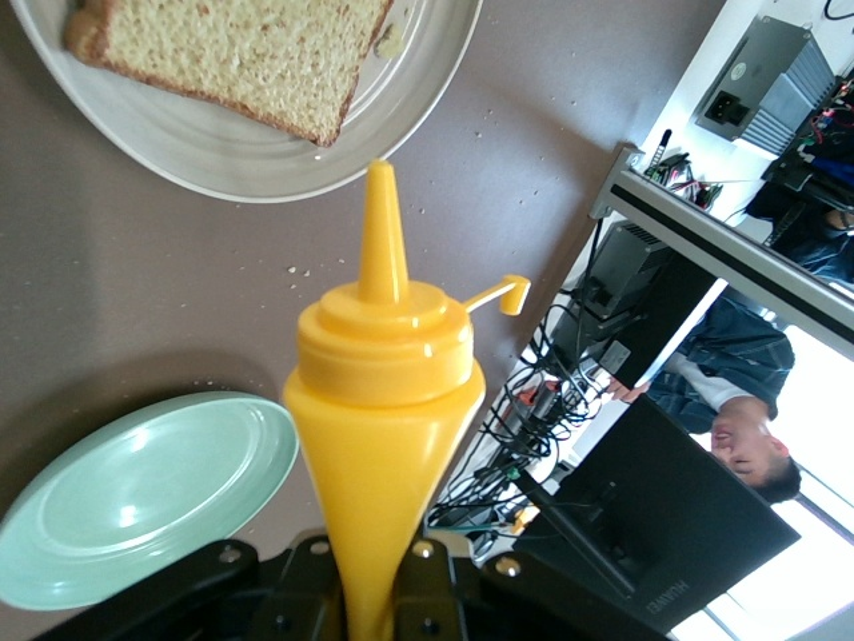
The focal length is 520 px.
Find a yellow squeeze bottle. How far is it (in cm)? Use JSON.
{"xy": [383, 390], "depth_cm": 9.5}
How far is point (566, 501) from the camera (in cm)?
103.9
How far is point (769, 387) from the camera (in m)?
1.438
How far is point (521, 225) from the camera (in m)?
0.497
